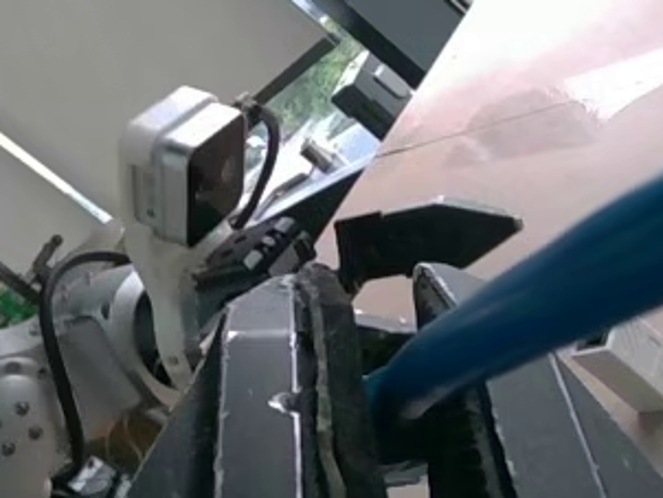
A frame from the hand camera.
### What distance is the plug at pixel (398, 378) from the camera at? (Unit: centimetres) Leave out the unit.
7.6

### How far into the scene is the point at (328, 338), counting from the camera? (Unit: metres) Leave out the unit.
0.080

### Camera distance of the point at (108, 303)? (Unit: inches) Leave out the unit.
14.0

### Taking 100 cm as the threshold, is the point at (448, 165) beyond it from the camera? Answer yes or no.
no

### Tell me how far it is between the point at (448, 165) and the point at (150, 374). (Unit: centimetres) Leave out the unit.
31.2

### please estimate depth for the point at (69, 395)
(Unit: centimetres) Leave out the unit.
35.9

